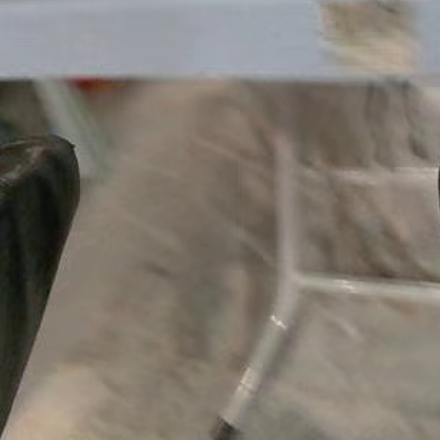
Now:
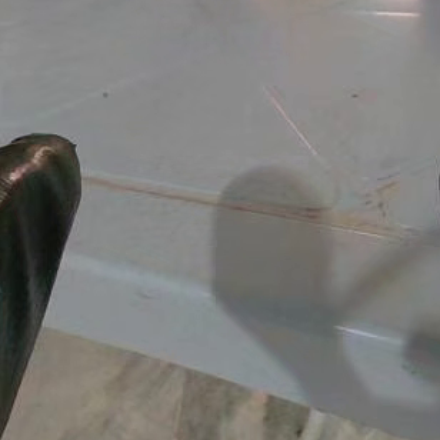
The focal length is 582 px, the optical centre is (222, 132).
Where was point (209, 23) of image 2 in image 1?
out of view
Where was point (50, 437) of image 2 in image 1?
[63, 360]
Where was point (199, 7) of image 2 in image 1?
out of view
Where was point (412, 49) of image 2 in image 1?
out of view
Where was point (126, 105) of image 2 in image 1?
out of view
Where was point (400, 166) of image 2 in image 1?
out of view
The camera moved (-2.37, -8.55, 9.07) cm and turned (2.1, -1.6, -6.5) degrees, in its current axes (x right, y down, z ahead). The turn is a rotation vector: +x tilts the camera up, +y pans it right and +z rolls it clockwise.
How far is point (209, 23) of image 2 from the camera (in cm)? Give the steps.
Same point in image 1: out of view, so can't triangulate
Estimated depth ≈ 27.9 cm
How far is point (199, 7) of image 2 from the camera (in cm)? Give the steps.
Same point in image 1: out of view, so can't triangulate
Estimated depth ≈ 29.7 cm
